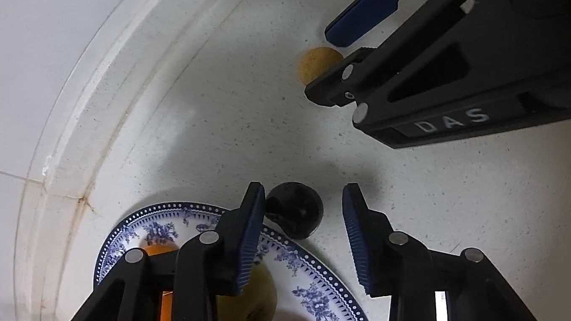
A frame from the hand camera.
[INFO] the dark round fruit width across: 3.0cm.
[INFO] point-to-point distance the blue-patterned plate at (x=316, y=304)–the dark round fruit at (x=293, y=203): 6.0cm.
